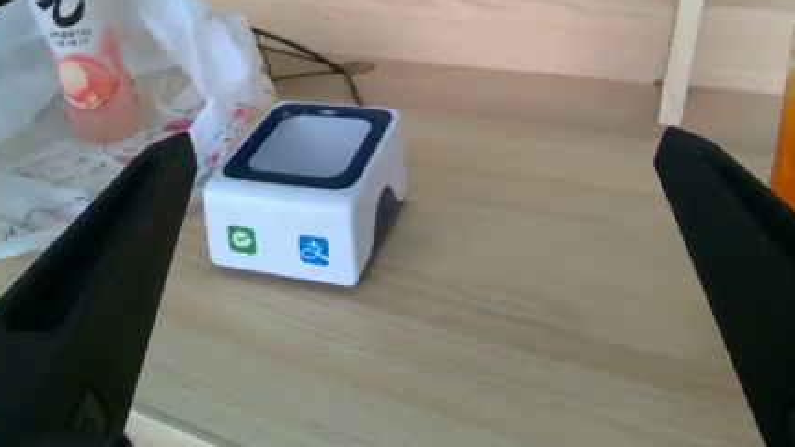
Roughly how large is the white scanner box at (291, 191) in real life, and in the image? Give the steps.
Physical span ≈ 12.7 cm
Edge pixels: (207, 185), (401, 200)
Apparent span = √((401 − 207)² + (200 − 185)²) = 195 px
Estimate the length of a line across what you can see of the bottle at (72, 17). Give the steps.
Physical span ≈ 6.5 cm
Edge pixels: (41, 28), (115, 4)
Apparent span = √((115 − 41)² + (28 − 4)²) = 78 px
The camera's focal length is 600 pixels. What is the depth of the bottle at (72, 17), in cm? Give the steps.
Depth = focal length × physical span / apparent span = 600 × 6.5 / 78 = 50.0 cm
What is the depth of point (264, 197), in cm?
34.5
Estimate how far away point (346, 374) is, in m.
0.31
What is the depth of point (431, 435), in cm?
27.2
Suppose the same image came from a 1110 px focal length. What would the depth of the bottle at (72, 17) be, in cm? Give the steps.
Depth = focal length × physical span / apparent span = 1110 × 6.5 / 78 = 92.5 cm
